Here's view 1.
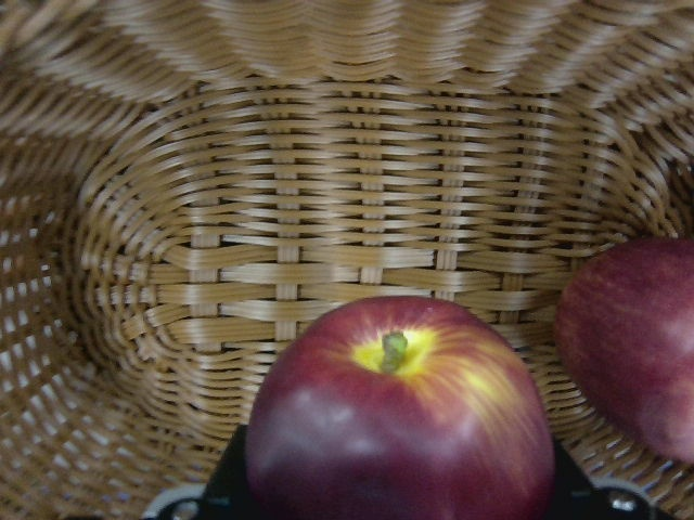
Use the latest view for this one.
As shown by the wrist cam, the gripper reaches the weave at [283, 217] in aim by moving up.
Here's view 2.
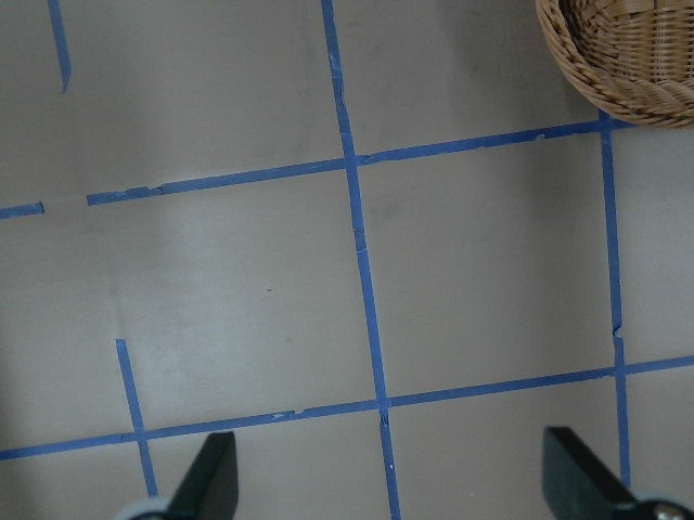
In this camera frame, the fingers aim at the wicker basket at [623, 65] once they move up.
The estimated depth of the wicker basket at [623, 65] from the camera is 44 cm.
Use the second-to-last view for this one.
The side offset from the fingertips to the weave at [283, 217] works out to 4 cm to the left.
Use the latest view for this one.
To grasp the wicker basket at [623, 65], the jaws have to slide right.
